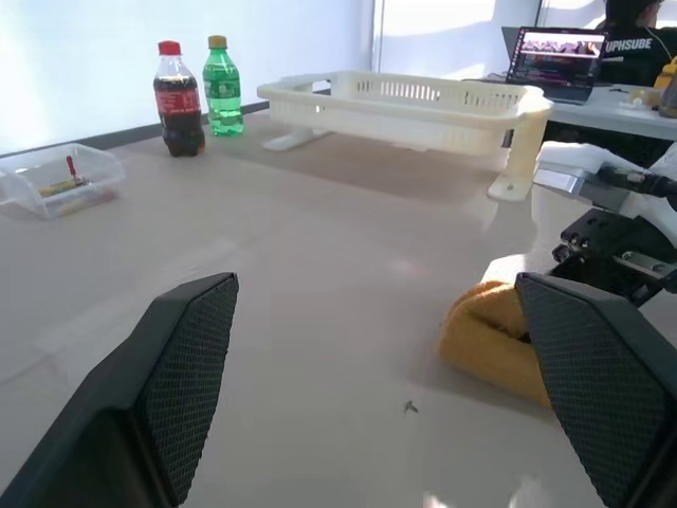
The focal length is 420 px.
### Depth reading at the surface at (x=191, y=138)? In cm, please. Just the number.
61.3

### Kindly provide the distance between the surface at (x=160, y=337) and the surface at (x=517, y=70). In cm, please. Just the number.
154.1

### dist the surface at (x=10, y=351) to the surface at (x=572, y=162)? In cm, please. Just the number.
35.7

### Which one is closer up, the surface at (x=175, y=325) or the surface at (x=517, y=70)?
surface at (x=175, y=325)

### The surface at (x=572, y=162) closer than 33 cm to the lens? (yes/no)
yes

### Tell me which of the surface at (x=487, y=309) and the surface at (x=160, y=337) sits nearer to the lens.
surface at (x=160, y=337)

